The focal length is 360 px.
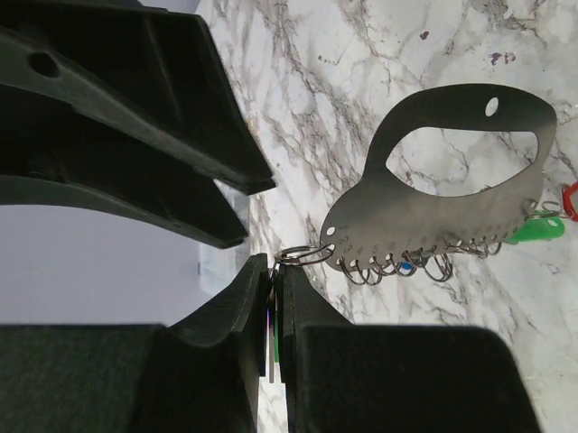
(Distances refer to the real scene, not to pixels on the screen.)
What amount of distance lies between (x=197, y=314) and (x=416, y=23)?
1.227 ft

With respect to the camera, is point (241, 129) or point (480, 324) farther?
point (480, 324)

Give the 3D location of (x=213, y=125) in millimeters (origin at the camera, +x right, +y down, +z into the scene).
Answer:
(-29, -35, 130)

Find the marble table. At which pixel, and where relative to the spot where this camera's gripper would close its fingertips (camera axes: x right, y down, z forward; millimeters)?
[361,72], offset (88, -191, 261)

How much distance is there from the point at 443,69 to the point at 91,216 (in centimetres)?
61.8

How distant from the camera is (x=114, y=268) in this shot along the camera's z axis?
25.30 inches

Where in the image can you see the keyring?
(433,221)

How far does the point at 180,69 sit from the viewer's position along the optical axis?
0.456 feet

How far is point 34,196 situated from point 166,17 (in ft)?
0.32

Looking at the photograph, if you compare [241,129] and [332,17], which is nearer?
[241,129]

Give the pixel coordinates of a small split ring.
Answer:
(302,255)

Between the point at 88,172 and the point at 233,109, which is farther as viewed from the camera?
the point at 88,172

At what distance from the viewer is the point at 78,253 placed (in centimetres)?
61.6

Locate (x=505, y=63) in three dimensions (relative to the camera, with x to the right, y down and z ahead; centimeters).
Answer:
(17.6, -13.0, 28.8)

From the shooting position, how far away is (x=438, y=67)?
0.34 m

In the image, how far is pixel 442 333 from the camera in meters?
0.03

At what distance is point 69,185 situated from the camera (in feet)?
0.51

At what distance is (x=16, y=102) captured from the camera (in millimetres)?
139

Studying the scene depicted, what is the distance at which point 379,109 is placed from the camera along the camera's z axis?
392 millimetres

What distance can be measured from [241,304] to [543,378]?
30.1 centimetres
